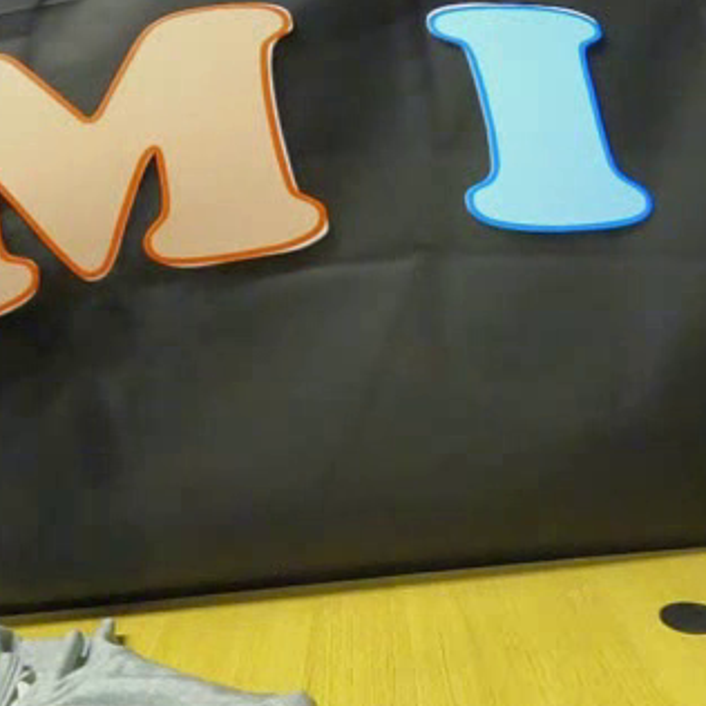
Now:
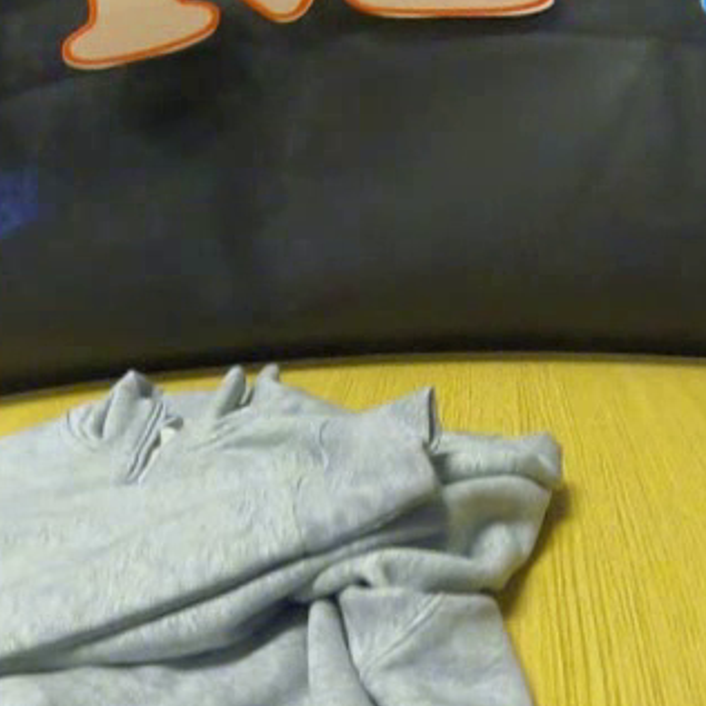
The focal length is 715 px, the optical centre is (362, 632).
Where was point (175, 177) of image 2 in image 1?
[17, 437]
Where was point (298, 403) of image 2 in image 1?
[122, 664]
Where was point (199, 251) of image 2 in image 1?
[42, 504]
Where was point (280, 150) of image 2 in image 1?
[101, 412]
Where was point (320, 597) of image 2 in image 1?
out of view
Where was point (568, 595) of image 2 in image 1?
out of view
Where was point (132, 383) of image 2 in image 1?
out of view
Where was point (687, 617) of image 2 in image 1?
out of view
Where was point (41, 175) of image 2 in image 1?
out of view
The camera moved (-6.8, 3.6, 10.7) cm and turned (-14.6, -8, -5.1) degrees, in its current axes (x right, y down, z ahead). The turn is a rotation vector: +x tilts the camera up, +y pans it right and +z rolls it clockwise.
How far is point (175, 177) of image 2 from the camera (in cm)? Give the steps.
Match in image 1: (17, 437)
Lens distortion: too large to triangulate
Depth ~ 46.7 cm
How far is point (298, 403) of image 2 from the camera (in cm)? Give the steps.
Match in image 1: (122, 664)
Lens distortion: too large to triangulate
Depth ~ 42.9 cm
